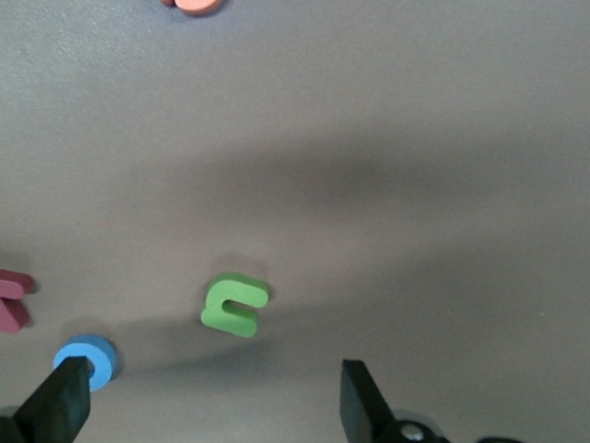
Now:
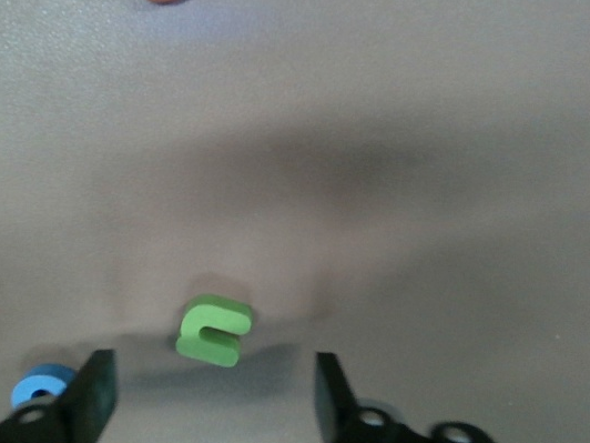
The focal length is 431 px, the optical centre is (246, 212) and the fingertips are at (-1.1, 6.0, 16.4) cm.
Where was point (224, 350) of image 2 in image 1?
[244, 321]
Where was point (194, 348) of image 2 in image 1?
[217, 319]
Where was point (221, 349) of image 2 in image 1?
[241, 320]
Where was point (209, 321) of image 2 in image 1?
[231, 295]
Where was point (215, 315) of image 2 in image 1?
[236, 290]
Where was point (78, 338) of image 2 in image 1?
[113, 310]
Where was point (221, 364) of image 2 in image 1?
[240, 335]
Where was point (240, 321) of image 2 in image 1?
[258, 295]
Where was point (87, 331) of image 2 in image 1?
[121, 304]
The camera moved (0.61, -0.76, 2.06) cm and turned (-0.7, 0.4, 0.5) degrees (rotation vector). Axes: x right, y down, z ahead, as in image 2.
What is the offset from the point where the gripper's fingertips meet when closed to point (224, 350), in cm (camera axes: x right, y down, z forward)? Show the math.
Match in image 1: (244, 321)
Lens distortion: small
With the camera's turn undone = (244, 321) rotated by (0.7, -0.4, -0.5) degrees = (242, 315)
Shift in y = 315 - 350 = -35 px
Pixels from centre = 315 - 212 = 103 px
Depth = (focal length × move down - pixels from centre × move ahead) / shift = (431 × (-0.76) - 103 × 2.06) / (-35) = (-327.56 - 212.18) / (-35) = -539.74 / (-35) = 15.4 cm
Right of the camera = (x - centre x) × depth / focal length = (224 - 246) × 15.4 / 431 = -0.8 cm
Down from the camera = (y - centre y) × depth / focal length = (350 - 212) × 15.4 / 431 = 4.9 cm
From the fingertips = (right, down, depth) - fingertips = (-0.8, 4.9, 15.4) - (-1.1, 6.0, 16.4) = (0.3, -1.1, -1.0) cm
Between the fingers? maybe
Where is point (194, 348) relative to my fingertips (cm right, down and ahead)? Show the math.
Match in image 1: (217, 319)
Lens distortion: small
With the camera's turn undone = (217, 319) rotated by (0.7, -0.4, -0.5) degrees = (215, 314)
Shift in y = 314 - 348 = -34 px
Pixels from centre = 314 - 212 = 102 px
Depth = (focal length × move down - pixels from centre × move ahead) / shift = (431 × (-0.76) - 102 × 2.06) / (-34) = (-327.56 - 210.12) / (-34) = -537.68 / (-34) = 15.8 cm
Right of the camera = (x - centre x) × depth / focal length = (194 - 246) × 15.8 / 431 = -1.9 cm
Down from the camera = (y - centre y) × depth / focal length = (348 - 212) × 15.8 / 431 = 5.0 cm
From the fingertips = (right, down, depth) - fingertips = (-1.9, 5.0, 15.8) - (-1.1, 6.0, 16.4) = (-0.8, -1.0, -0.6) cm
Between the fingers? maybe
